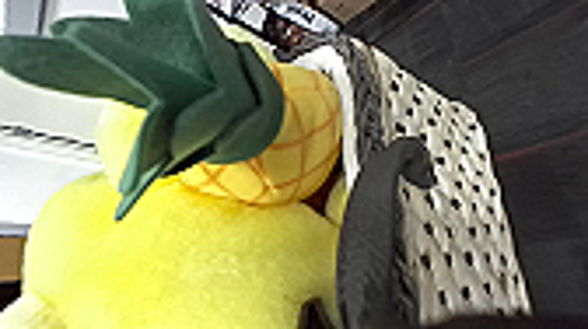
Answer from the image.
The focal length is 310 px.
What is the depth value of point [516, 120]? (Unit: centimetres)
84 centimetres
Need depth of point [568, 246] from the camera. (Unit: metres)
0.71 metres
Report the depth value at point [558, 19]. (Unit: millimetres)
812 millimetres
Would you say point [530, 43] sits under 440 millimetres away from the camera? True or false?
false
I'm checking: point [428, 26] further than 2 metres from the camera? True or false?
false
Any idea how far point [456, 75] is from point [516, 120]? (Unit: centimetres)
25 centimetres
